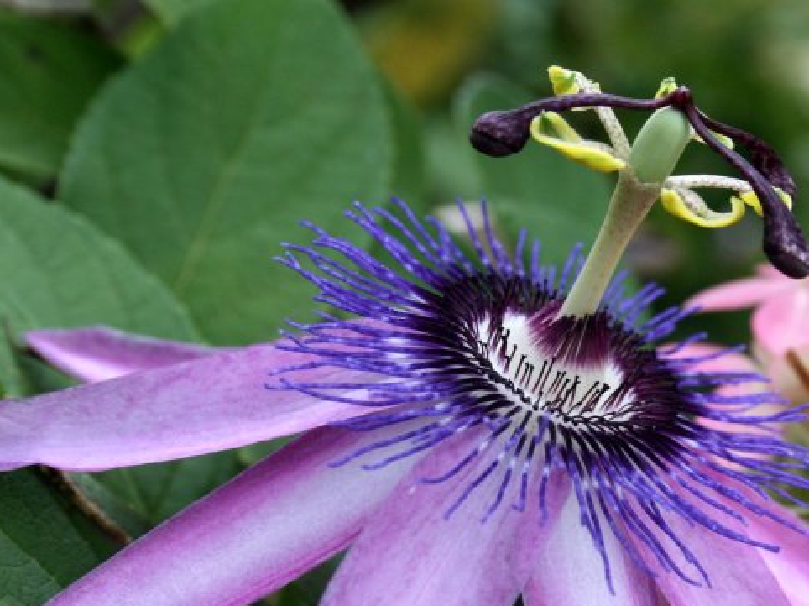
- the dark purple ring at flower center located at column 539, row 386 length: 0.057 m.
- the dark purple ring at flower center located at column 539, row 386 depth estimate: 0.227 m.
